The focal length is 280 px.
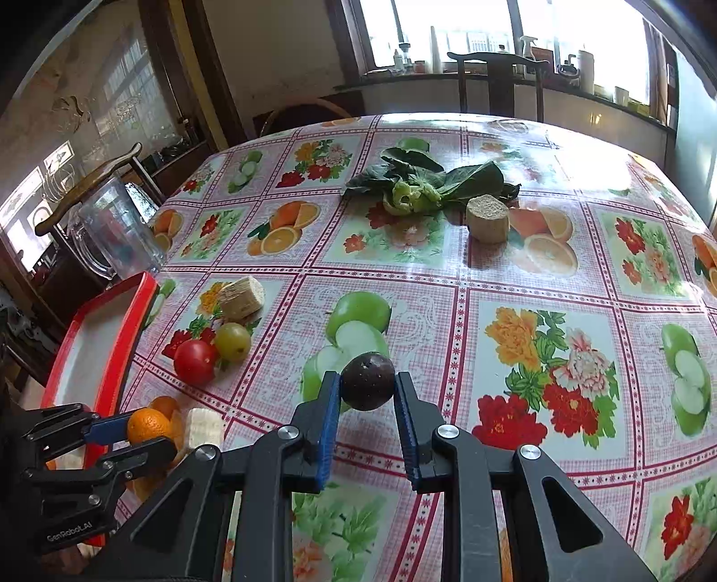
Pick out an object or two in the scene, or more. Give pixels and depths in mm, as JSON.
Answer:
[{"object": "dark plum", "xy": [368, 381], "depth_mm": 110}]

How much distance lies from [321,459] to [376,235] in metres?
0.196

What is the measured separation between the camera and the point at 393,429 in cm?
12.5

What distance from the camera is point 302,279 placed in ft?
0.715

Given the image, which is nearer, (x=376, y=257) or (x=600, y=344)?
(x=600, y=344)

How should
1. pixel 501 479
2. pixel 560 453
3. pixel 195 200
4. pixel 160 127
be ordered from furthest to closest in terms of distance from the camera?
pixel 160 127 → pixel 195 200 → pixel 560 453 → pixel 501 479

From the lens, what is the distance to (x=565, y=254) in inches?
6.86

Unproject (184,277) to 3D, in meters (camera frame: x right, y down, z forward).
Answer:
(-0.201, -0.019, 0.275)

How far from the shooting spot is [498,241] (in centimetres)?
19.5

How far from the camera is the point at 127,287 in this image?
0.864ft

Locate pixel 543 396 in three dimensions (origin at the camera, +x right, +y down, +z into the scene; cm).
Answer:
(9.9, 5.5, 11.5)

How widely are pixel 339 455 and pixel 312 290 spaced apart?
0.399ft

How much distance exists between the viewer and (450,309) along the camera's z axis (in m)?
0.168

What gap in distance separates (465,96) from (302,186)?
1.151 metres

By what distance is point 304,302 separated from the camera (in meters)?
0.201

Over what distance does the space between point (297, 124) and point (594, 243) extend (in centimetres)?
172.9

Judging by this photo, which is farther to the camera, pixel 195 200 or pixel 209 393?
pixel 195 200

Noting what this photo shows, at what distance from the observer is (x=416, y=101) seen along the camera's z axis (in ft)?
3.806
